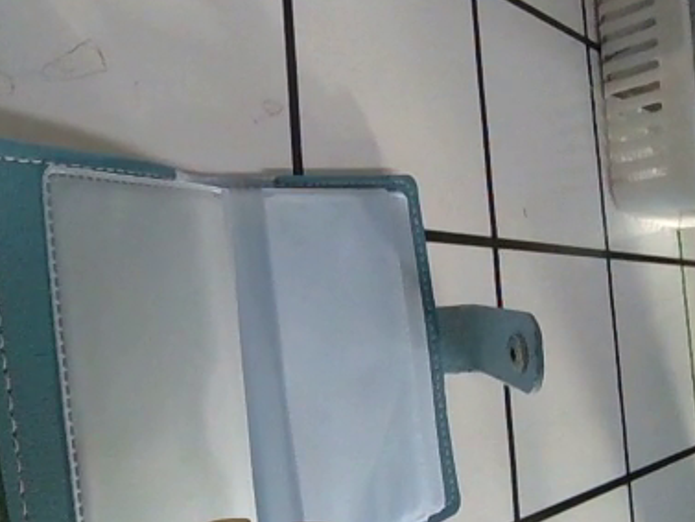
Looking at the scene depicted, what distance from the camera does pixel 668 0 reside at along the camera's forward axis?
339mm

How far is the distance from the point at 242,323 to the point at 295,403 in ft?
0.080

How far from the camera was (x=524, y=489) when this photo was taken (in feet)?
0.870

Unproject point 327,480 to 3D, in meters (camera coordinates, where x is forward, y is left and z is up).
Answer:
(0.175, 0.005, -0.053)

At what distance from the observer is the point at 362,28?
0.225 m

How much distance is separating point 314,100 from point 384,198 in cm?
3.3

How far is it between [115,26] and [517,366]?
0.428 ft

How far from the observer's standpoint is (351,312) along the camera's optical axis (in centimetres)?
19.0

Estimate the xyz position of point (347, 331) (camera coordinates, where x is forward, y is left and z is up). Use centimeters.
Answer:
(18.8, 0.0, -1.8)

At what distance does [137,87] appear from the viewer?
0.523 ft

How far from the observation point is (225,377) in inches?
5.94

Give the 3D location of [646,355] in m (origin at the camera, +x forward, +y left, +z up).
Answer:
(0.366, -0.142, -0.046)

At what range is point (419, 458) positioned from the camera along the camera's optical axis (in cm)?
20.6

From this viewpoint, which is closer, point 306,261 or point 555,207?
point 306,261

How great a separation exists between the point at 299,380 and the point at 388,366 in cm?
3.5

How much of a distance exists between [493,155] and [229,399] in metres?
0.162

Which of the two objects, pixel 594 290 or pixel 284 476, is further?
pixel 594 290

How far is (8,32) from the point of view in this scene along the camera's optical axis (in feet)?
0.451

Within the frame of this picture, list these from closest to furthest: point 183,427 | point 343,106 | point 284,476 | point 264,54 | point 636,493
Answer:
1. point 183,427
2. point 284,476
3. point 264,54
4. point 343,106
5. point 636,493

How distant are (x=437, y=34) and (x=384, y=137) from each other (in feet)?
0.178

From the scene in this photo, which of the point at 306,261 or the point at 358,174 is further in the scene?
the point at 358,174

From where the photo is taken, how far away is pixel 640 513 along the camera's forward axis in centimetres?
34.1

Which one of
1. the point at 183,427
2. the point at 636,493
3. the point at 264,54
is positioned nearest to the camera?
the point at 183,427
